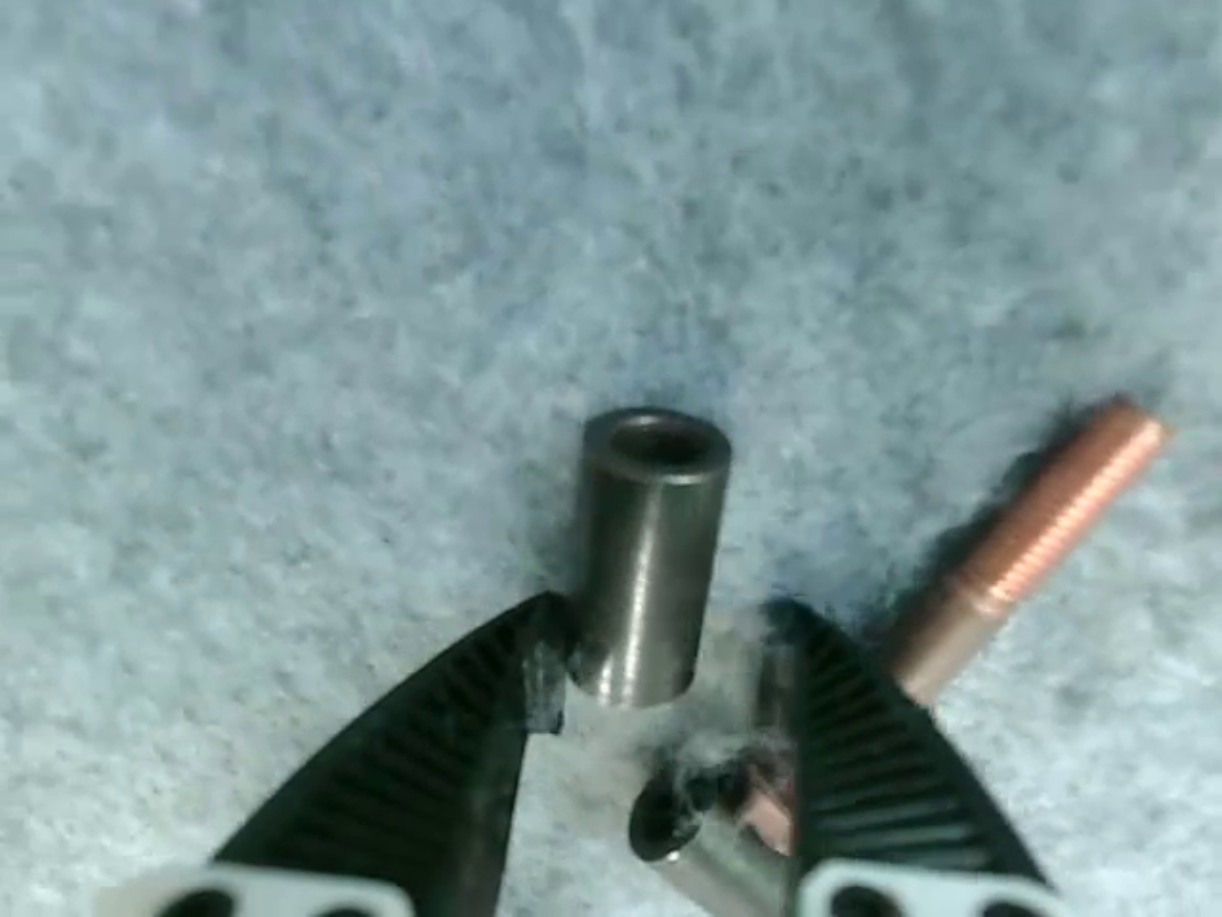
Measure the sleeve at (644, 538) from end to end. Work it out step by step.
Actual span ~ 3.8 cm
Opposite edges: (624, 705), (661, 408)
Span in pixels = sqrt((661 - 624)**2 + (705 - 408)**2) = 299 px
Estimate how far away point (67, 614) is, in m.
0.127
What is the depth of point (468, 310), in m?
0.102
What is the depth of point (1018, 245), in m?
0.095
